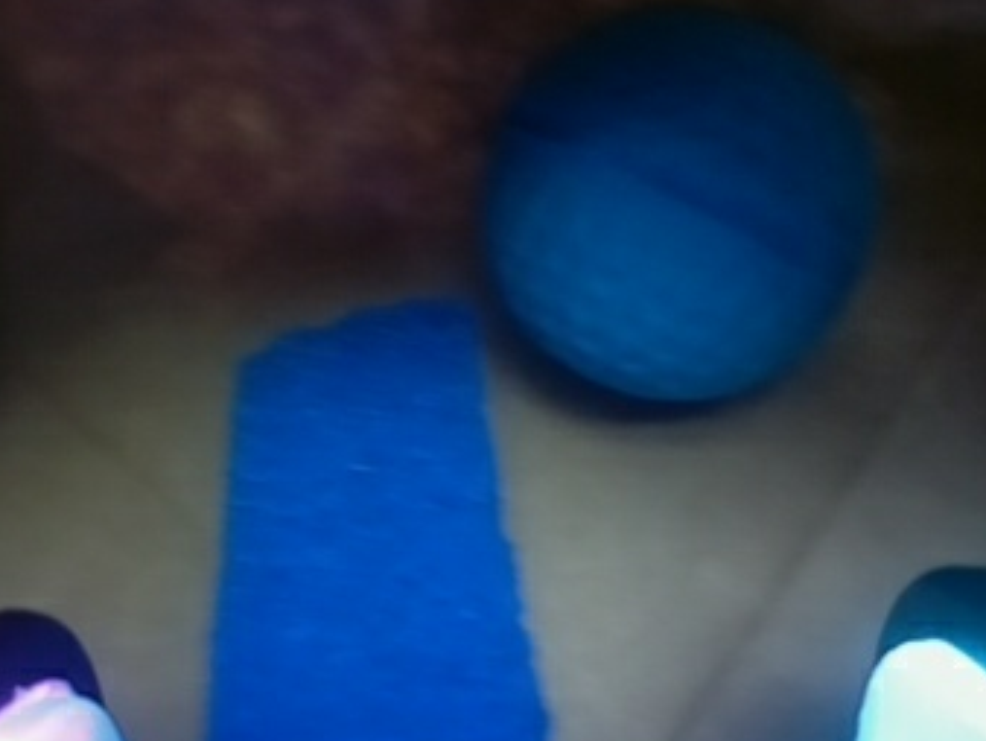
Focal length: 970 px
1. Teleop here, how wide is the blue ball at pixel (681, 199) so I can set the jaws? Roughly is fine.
4 centimetres
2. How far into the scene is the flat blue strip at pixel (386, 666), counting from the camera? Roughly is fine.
8 centimetres
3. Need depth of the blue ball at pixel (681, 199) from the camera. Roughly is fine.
9 centimetres
